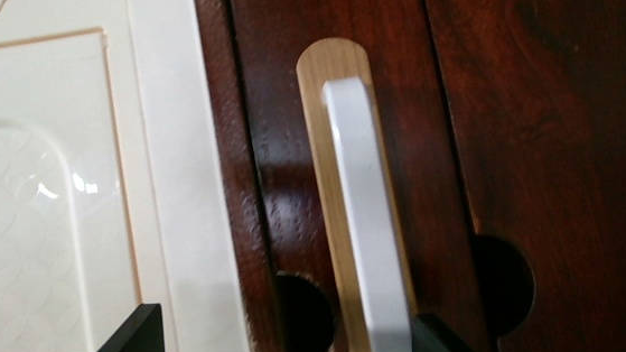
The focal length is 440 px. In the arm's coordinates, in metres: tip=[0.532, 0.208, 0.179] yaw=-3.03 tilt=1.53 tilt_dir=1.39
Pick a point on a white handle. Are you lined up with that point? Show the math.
White handle: at (364, 232)
Where the gripper would land if lowered straight down: (355, 275)
Error right in the picture ≈ -0.018 m, ignoring height (the point only appears right of the landing spot because of the viewpoint)
Error up in the picture ≈ 0.022 m
Picture right, in the arm's axes = (cos(yaw), sin(yaw)) = (cos(-3.03), sin(-3.03)) = (-0.994, -0.111)
Picture up, in the arm's axes = (-sin(yaw), cos(yaw)) = (0.111, -0.994)
Move = error right · picture right + error up · picture up = -0.018 · (-0.994, -0.111) + 0.022 · (0.111, -0.994) = (0.020, -0.020) m
Goal = tip + move = (0.532, 0.208) + (0.020, -0.020) = (0.552, 0.188) m
Length of the move = √(0.020² + (-0.020)²) = 0.028 m
Lined up (within 0.02 m)? 0.028 ≥ 0.02, so no
